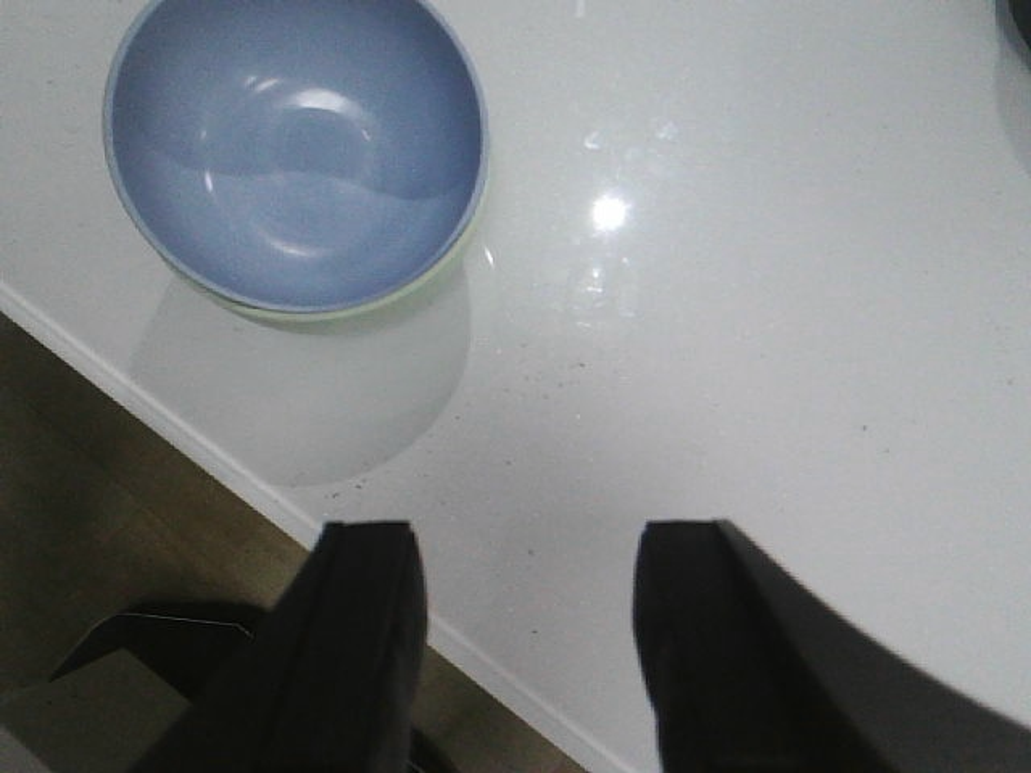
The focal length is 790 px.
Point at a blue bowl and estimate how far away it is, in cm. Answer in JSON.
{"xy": [295, 140], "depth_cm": 34.8}
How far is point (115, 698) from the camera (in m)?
0.742
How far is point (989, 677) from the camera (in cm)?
29.8
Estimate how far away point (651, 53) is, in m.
0.395
